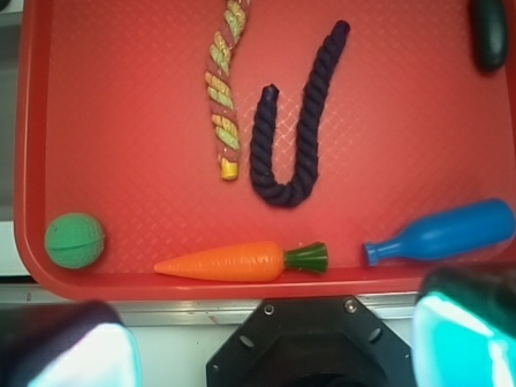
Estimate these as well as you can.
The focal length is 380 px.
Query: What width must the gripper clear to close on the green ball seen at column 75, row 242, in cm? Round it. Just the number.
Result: 4
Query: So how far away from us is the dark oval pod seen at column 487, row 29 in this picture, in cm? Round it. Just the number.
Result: 30
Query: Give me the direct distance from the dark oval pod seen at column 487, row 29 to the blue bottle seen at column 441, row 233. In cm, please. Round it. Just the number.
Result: 17
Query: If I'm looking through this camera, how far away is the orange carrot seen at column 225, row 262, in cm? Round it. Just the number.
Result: 28
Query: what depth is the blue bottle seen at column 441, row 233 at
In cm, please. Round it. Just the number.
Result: 27
